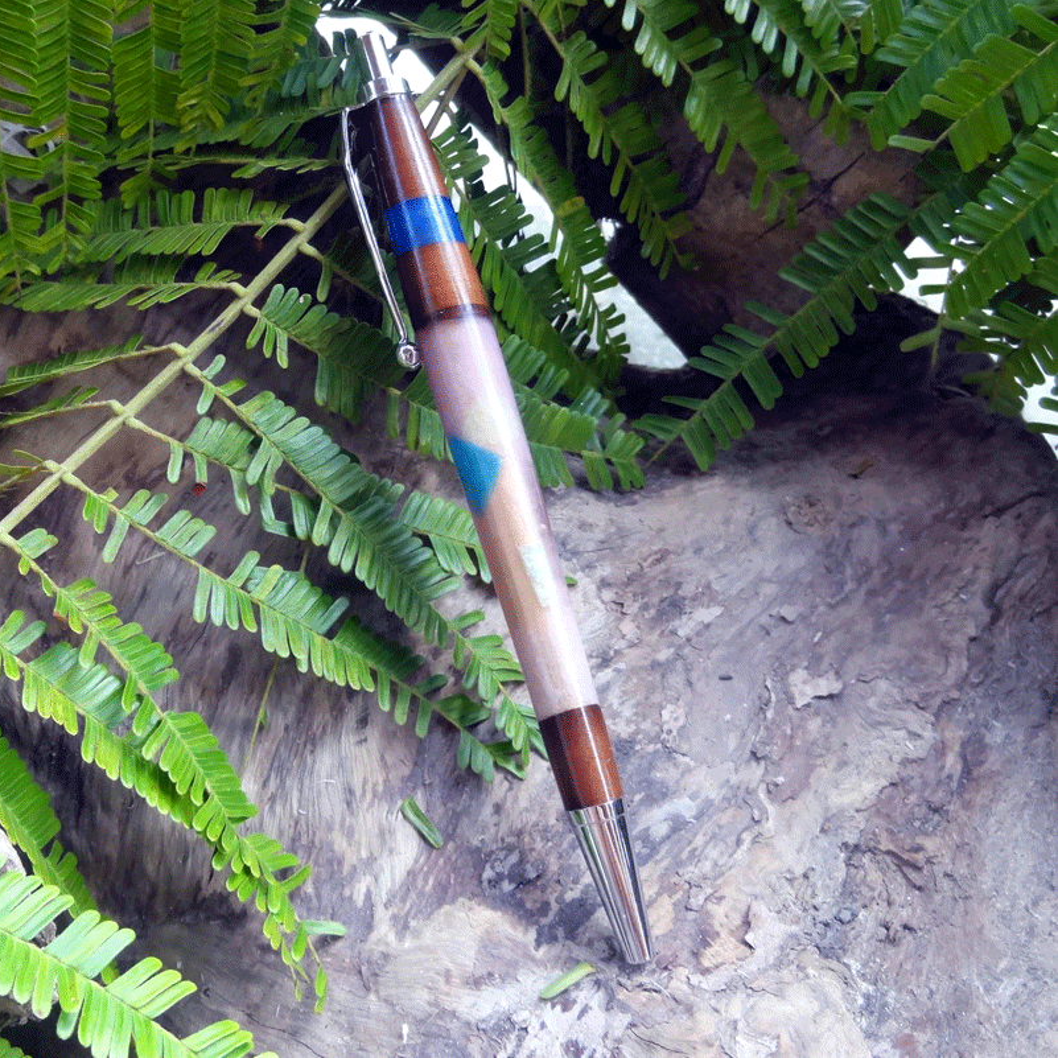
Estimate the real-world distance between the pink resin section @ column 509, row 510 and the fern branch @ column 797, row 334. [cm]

about 6.5 centimetres

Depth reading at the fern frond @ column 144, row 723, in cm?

about 21.5 centimetres

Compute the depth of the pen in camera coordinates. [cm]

about 23.4 centimetres

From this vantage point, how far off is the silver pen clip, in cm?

about 24.7 centimetres

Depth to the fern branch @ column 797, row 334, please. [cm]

about 26.7 centimetres

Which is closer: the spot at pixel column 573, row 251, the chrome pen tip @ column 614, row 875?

the chrome pen tip @ column 614, row 875

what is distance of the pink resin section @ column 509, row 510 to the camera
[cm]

about 23.4 centimetres

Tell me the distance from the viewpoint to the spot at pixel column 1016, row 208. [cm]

about 23.5 centimetres

